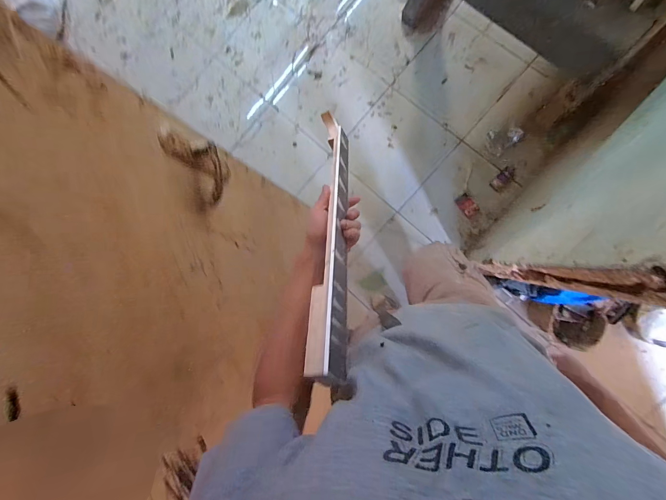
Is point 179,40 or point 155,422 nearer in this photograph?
point 155,422

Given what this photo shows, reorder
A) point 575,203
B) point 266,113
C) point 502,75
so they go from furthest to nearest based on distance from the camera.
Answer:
point 266,113 → point 502,75 → point 575,203

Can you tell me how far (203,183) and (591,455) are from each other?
0.52 meters

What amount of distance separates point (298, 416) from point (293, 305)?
0.498 feet

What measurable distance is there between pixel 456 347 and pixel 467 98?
51.05 inches

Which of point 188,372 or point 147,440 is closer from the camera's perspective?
point 147,440

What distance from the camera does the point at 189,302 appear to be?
0.44 metres

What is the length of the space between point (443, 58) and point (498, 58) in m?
0.22

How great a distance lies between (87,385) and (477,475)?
32.3 centimetres

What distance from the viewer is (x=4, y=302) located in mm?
241

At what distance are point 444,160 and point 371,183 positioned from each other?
31.3cm

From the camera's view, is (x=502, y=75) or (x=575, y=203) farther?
(x=502, y=75)

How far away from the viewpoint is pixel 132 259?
0.35m

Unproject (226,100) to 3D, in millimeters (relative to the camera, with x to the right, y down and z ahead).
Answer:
(-510, -714, 1561)

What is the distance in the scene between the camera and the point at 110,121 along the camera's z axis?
1.130 ft

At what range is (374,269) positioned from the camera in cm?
138.2

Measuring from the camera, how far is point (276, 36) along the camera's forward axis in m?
1.52

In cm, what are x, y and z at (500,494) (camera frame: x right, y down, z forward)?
(9.6, 14.1, 18.8)

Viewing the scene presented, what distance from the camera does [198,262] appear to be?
0.47 meters

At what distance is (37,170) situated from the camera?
0.904 ft

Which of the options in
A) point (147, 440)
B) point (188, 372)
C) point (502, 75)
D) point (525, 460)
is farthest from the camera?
point (502, 75)

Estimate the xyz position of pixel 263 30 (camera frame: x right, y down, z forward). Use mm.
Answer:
(-324, -1031, 1534)

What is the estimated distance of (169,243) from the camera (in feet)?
1.37
